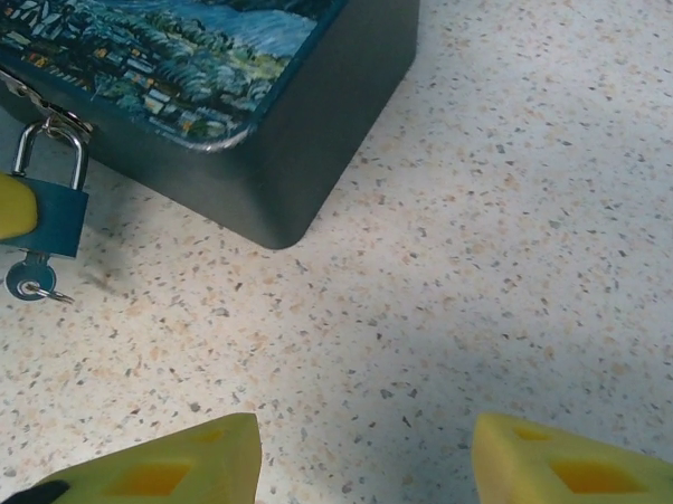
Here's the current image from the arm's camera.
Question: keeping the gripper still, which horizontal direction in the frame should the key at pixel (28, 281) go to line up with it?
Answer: right

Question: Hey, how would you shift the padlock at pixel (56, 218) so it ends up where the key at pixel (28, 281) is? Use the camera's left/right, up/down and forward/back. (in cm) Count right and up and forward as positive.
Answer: [-0.9, -2.1, -0.1]

